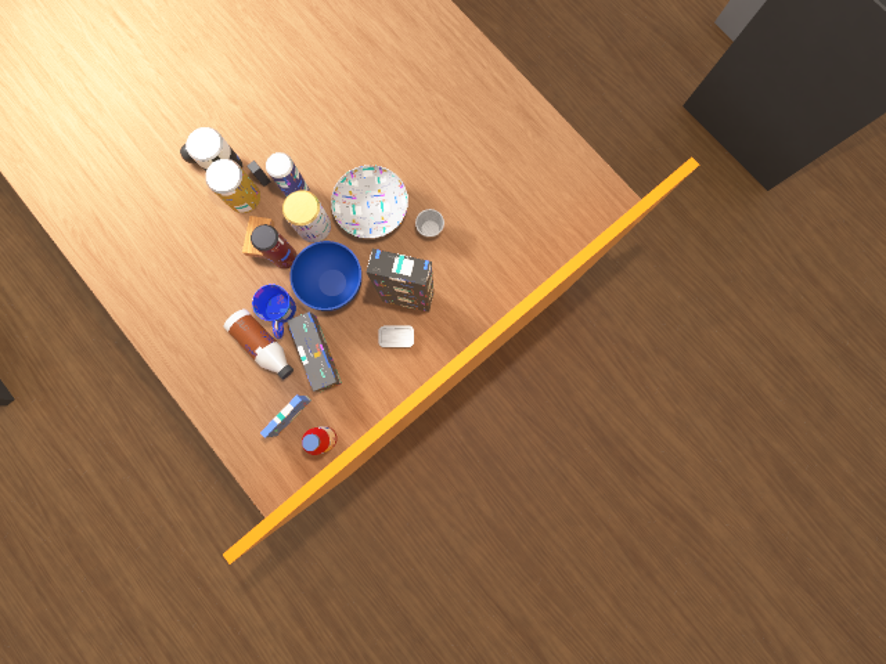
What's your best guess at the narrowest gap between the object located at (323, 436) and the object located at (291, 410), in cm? 5
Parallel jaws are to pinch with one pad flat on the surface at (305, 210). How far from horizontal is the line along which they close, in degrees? 90
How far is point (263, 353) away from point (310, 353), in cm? 9
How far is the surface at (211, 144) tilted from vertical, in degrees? 89
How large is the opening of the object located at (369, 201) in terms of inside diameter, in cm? 16
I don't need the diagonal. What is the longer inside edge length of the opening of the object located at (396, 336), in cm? 6
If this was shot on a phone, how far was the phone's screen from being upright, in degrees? 82
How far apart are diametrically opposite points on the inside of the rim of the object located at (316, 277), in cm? 14
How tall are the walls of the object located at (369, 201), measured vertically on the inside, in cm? 4
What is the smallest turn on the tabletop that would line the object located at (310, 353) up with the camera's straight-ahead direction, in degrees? 23
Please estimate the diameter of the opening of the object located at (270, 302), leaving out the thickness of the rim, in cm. 7
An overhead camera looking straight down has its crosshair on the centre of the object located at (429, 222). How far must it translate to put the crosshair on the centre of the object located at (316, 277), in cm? 24
